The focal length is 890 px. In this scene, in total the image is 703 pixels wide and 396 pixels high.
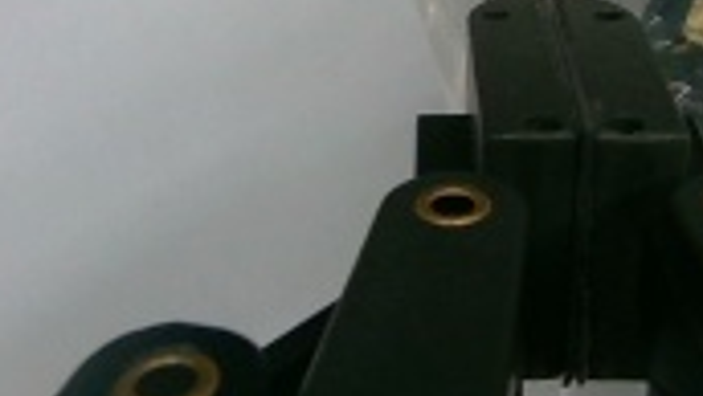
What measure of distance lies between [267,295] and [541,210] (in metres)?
0.093

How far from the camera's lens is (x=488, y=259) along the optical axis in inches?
2.84

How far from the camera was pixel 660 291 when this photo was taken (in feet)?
0.271

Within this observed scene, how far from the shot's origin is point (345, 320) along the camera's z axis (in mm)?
66

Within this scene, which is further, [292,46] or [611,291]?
[292,46]

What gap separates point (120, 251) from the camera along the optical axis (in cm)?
17.9

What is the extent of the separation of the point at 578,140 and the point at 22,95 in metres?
0.139

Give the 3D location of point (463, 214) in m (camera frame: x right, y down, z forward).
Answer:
(0.010, 0.001, 0.081)

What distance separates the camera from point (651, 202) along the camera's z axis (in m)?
0.085

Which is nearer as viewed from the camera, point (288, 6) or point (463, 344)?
point (463, 344)

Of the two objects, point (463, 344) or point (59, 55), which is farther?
point (59, 55)

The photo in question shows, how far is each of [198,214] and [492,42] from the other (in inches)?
3.50

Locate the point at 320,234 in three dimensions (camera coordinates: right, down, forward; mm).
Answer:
(-5, 7, 178)

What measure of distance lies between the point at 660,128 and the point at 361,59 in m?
0.114

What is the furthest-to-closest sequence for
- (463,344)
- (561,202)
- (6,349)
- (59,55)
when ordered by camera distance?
(59,55)
(6,349)
(561,202)
(463,344)

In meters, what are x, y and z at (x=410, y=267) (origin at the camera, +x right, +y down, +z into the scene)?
(0.005, 0.005, 0.072)

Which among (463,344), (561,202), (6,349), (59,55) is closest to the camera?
(463,344)

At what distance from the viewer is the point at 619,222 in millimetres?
87

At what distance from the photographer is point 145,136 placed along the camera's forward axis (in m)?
0.187

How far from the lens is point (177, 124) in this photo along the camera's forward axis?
0.187m

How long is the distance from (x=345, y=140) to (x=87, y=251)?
5.3 cm

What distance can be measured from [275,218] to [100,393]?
116mm

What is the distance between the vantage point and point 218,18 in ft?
0.647
